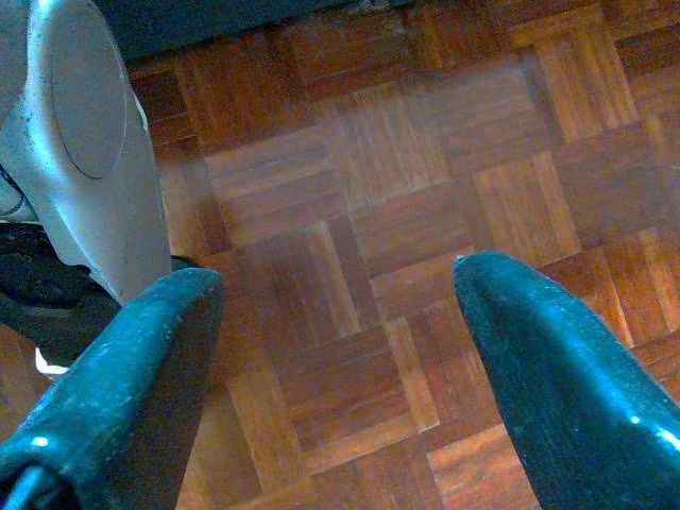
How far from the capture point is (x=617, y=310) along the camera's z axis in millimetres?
530

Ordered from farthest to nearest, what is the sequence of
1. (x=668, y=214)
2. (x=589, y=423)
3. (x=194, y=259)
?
1. (x=668, y=214)
2. (x=194, y=259)
3. (x=589, y=423)

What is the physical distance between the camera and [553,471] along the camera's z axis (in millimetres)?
67

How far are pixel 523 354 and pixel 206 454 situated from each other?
456 mm

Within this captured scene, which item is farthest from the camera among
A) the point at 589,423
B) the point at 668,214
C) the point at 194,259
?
the point at 668,214

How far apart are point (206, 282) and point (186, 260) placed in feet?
1.264

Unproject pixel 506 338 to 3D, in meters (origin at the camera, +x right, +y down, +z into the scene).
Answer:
(0.030, 0.016, 0.077)

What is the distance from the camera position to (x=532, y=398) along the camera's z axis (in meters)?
0.070

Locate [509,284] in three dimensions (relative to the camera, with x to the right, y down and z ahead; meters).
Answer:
(0.031, 0.006, 0.078)

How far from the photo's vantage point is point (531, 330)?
0.224 feet

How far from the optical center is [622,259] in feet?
1.747

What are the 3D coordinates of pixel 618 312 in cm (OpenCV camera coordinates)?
(35.2, 7.9, 53.1)

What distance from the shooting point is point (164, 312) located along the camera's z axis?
7.2 cm

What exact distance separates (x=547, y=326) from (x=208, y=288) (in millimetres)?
63

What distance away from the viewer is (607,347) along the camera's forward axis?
0.061m

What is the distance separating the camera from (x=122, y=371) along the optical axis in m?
0.060

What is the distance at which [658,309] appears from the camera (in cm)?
53.9

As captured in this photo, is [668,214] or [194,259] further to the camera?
[668,214]

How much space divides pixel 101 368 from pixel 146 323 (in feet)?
0.033

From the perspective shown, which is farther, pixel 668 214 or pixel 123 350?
pixel 668 214

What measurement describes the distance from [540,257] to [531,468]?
493mm

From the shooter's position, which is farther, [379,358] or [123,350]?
[379,358]

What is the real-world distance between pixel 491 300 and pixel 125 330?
2.55 inches
